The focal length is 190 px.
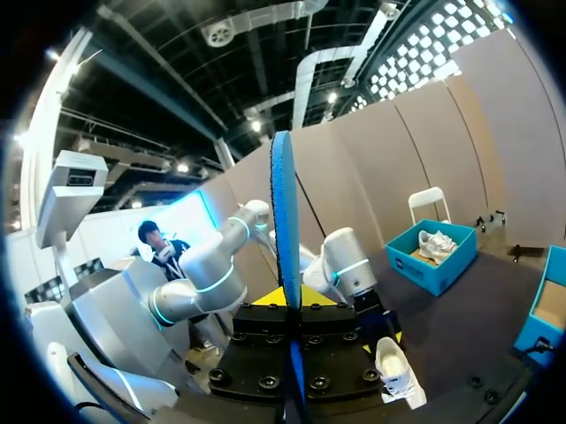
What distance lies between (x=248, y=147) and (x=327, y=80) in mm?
3196

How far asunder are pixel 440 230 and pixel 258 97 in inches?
212.31

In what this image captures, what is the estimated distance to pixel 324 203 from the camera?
183.6 cm

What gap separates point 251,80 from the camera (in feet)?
12.332

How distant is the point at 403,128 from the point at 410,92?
1.588 ft

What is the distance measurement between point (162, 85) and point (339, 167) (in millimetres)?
4043

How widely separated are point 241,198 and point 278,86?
13.584 ft

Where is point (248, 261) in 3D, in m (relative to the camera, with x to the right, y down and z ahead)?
(-0.572, 0.539, 2.148)

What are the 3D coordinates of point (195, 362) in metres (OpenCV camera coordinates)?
(-1.309, 1.895, 1.595)

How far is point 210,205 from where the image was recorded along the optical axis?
199.8cm

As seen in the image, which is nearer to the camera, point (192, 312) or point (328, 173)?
point (192, 312)

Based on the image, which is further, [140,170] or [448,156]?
[140,170]

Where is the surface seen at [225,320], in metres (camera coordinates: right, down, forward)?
(-0.631, 0.923, 1.398)

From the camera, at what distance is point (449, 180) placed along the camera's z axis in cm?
157.4

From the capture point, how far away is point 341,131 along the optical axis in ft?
6.126

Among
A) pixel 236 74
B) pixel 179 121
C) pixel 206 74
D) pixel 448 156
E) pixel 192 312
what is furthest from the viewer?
pixel 179 121

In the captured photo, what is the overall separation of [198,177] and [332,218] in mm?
4717

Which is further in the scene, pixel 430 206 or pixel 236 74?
pixel 236 74

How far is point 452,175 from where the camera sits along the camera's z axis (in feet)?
5.030

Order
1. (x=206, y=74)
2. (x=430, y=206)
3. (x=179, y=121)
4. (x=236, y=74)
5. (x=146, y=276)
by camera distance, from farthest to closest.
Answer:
(x=179, y=121)
(x=236, y=74)
(x=206, y=74)
(x=430, y=206)
(x=146, y=276)

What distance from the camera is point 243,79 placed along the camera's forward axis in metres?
3.611

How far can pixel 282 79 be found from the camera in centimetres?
409.6

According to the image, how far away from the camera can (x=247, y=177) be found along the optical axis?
194.6 cm
